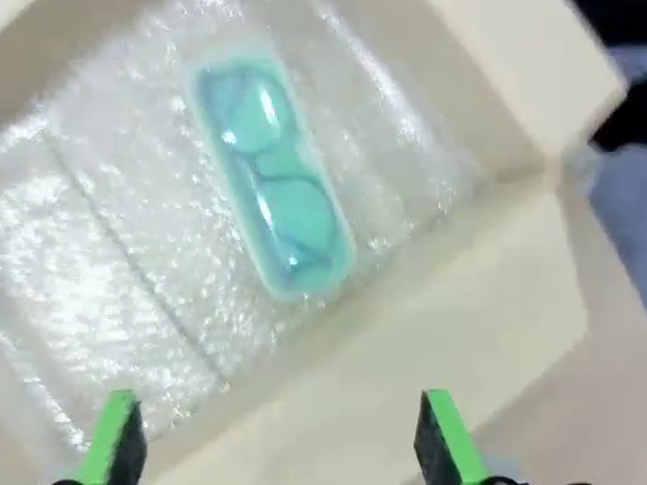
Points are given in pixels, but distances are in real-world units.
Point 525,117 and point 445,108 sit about 66 millimeters from each other.
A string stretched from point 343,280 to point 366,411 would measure 91 millimeters.
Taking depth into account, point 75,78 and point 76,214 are 94 millimeters apart.
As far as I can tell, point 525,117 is 242 millimeters from the camera.
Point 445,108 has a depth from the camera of 299 millimeters.
